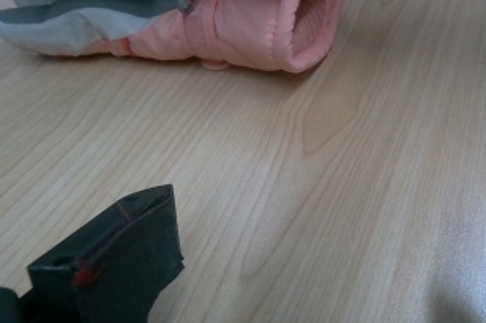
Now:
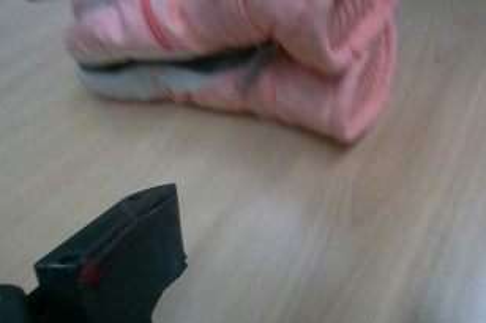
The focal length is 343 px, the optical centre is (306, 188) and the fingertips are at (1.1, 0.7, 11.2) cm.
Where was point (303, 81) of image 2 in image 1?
[244, 5]
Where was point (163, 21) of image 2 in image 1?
out of view
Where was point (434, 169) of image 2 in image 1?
[383, 100]
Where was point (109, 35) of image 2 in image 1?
out of view
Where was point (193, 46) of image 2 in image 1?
out of view
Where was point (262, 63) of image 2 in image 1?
out of view
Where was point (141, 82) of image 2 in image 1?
[73, 30]
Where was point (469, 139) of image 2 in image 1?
[415, 71]
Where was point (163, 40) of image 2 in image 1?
out of view
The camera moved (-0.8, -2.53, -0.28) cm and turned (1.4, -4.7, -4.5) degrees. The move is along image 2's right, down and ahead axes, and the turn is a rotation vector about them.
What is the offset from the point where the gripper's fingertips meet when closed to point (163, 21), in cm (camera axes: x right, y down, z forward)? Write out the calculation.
Same point in image 1: out of view, so can't triangulate
Depth: about 16.5 cm
Right of the camera: about -6.9 cm
Down from the camera: about -8.2 cm
Offset = (right, down, depth) - fingertips = (-6.9, -8.2, 16.5) - (1.1, 0.7, 11.2) = (-8.0, -8.9, 5.3) cm
Would the fingertips close on that exact spot? no
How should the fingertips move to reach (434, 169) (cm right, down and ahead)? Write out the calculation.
Same point in image 1: (383, 100)
Lens distortion: small
Without the rotation = (383, 100) rotated by (-1.4, 4.7, 4.5) degrees = (419, 114)
Disparity in y = 114 - 169 = -55 px
Pixels from centre = 114 - 188 = -74 px
Depth = (focal length * move down - pixels from centre * move ahead) / disparity = (343 * (-2.53) - (-74) * (-0.28)) / (-55) = (-867.79 - 20.72) / (-55) = -888.51 / (-55) = 16.2 cm
Right of the camera = (x - centre x) * depth / focal length = (434 - 306) * 16.2 / 343 = 6.0 cm
Down from the camera = (y - centre y) * depth / focal length = (169 - 188) * 16.2 / 343 = -0.9 cm
Offset = (right, down, depth) - fingertips = (6.0, -0.9, 16.2) - (1.1, 0.7, 11.2) = (4.9, -1.6, 5.0) cm
Would the fingertips close on that exact spot? no
